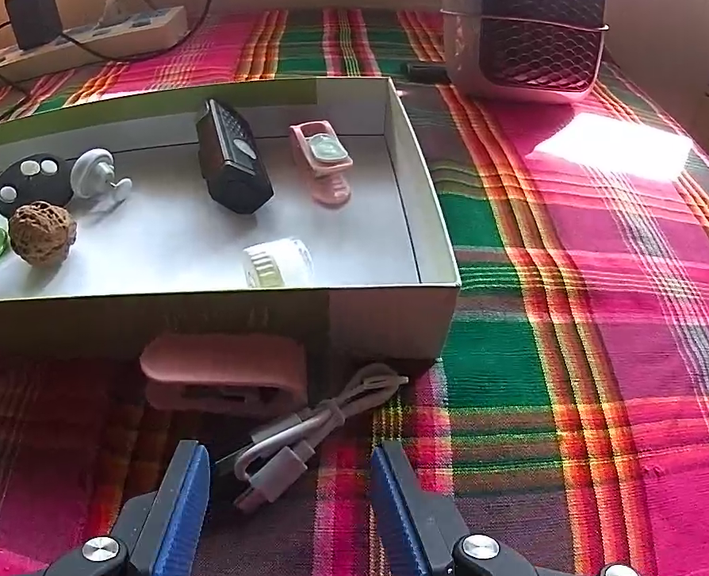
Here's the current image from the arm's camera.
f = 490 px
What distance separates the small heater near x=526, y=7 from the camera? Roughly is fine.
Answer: 252 mm.
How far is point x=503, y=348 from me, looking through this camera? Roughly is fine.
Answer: 166 mm.
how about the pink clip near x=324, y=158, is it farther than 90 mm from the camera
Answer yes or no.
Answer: Yes.
